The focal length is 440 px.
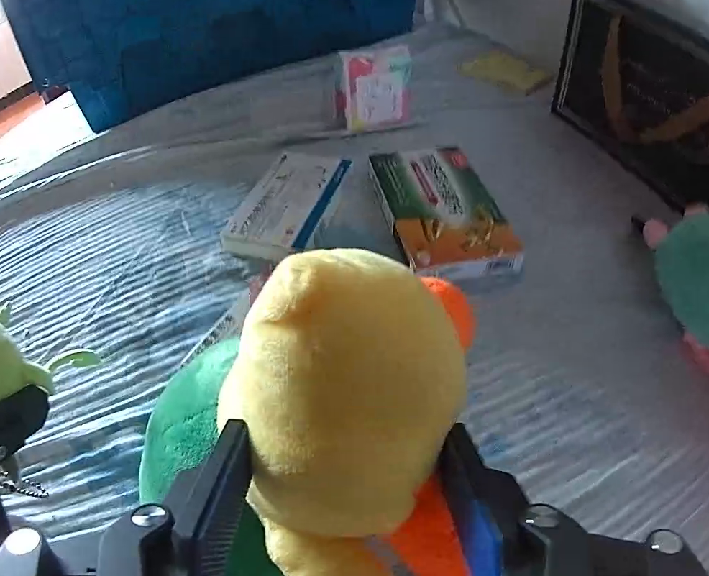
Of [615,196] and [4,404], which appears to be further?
[615,196]

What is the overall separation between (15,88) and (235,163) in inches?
157.96

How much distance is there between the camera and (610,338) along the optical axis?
27.1cm

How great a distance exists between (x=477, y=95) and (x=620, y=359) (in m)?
0.37

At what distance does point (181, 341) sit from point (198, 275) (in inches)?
2.34

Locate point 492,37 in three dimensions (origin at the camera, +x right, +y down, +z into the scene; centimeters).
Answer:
(23.8, -43.1, 64.4)

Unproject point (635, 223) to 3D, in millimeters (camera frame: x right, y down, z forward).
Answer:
(243, -60, 325)

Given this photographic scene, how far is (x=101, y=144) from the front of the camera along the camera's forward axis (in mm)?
461

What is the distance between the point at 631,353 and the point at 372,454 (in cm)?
25.0

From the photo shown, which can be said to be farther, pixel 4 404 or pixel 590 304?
pixel 590 304

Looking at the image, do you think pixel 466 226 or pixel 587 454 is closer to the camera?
pixel 587 454

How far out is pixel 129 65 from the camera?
43.7cm

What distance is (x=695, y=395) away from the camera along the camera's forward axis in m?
0.24

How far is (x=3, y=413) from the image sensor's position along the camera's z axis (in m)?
0.12

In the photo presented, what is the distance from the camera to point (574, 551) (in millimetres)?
60

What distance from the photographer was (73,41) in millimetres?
374

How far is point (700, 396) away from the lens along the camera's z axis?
235 millimetres

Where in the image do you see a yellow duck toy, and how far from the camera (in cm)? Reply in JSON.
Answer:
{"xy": [349, 380], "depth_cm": 9.8}
